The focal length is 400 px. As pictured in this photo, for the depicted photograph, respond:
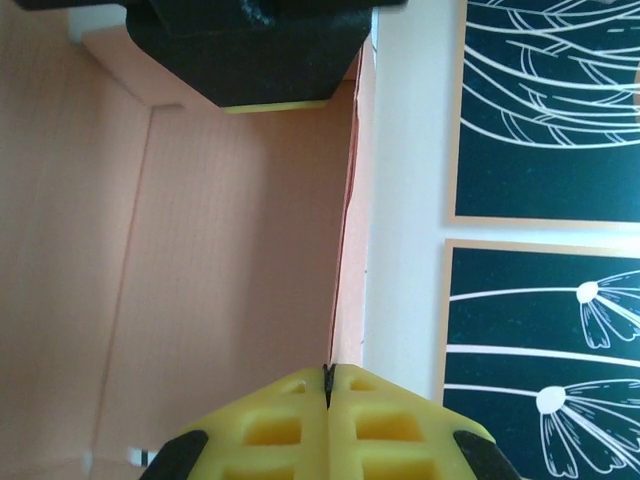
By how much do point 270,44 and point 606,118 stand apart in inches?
21.15

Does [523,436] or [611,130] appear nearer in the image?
[611,130]

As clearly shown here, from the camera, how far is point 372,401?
0.07 metres

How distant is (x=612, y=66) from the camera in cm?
47.4

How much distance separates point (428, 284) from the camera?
561mm

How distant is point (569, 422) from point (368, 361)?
271 millimetres

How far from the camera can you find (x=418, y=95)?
553 mm

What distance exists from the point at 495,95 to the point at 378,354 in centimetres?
39.6

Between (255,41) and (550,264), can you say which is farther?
(550,264)

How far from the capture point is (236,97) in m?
0.12

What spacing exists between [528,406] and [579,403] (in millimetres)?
60

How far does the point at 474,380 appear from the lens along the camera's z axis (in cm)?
54.7

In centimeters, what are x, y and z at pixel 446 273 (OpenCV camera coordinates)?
(17.8, 4.1, 55.3)

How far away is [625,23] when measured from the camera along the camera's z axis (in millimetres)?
468

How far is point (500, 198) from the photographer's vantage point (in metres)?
0.52

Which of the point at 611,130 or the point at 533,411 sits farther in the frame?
the point at 533,411

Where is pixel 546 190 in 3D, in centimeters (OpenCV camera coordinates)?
(29.2, -6.9, 50.5)
